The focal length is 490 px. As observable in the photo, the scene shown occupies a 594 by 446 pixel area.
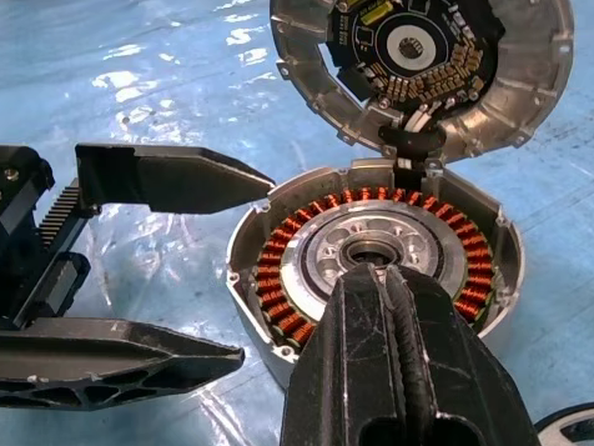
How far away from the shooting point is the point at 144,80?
37.3cm

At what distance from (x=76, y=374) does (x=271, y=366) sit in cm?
6.1

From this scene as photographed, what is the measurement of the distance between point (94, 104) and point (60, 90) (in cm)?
5.0

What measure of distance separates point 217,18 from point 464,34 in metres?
0.36

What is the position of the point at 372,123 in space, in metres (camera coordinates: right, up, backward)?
(0.027, 0.035, -0.173)

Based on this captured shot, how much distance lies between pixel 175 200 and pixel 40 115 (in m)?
0.22

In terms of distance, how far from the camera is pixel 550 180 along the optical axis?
21.9 centimetres

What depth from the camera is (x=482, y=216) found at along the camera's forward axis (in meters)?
0.17

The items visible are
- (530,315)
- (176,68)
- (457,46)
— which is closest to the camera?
(457,46)

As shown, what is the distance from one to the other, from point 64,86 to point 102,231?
0.20 metres

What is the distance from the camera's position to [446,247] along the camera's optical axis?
6.20 inches

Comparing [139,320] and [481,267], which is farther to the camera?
[139,320]

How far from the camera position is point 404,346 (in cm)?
7.1

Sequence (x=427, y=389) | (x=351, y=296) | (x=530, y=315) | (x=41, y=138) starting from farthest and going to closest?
1. (x=41, y=138)
2. (x=530, y=315)
3. (x=351, y=296)
4. (x=427, y=389)

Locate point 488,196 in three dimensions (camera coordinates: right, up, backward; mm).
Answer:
(67, 9, -169)

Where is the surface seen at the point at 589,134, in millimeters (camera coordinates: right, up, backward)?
(149, 45, -242)

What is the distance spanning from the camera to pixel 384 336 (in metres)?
0.07

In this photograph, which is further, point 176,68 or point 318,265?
point 176,68

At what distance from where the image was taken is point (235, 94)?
33.5 cm

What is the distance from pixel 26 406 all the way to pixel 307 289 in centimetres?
8.3

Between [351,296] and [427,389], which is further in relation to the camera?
[351,296]

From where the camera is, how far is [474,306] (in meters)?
0.14

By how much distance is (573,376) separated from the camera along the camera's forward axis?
0.15m
